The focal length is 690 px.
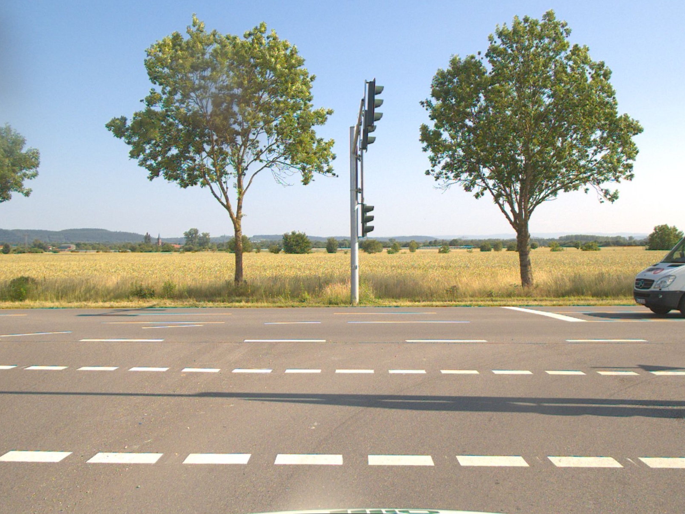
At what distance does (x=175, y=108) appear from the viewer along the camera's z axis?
31.5 m

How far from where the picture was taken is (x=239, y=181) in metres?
33.2

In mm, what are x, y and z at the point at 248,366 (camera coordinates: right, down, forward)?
(-1320, 1456, 9669)

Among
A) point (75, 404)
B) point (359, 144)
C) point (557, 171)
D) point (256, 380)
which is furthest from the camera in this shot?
point (557, 171)

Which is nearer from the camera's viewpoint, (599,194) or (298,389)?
(298,389)

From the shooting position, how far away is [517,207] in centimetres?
3371

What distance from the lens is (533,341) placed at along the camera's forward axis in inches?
497

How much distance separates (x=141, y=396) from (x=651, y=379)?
6140 mm

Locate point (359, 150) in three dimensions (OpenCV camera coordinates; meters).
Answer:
(0.54, -3.24, 22.18)

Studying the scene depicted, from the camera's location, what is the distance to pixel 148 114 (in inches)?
1203

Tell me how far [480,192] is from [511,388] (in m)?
31.1

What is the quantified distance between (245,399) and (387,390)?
162 centimetres

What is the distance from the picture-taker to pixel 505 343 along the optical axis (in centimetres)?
1239

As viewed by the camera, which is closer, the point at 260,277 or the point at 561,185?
the point at 561,185

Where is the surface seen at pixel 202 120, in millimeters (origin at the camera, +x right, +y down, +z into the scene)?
(-7022, -6534, 34771)

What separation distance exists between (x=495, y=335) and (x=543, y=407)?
7.05 m

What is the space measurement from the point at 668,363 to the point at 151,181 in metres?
29.1

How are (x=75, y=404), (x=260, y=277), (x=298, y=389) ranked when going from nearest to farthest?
1. (x=75, y=404)
2. (x=298, y=389)
3. (x=260, y=277)

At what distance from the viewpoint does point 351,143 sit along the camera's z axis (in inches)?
981

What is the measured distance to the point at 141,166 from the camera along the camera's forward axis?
32236 mm

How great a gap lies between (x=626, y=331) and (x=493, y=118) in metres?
22.2

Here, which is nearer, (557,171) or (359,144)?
(359,144)

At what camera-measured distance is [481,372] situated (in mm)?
9114
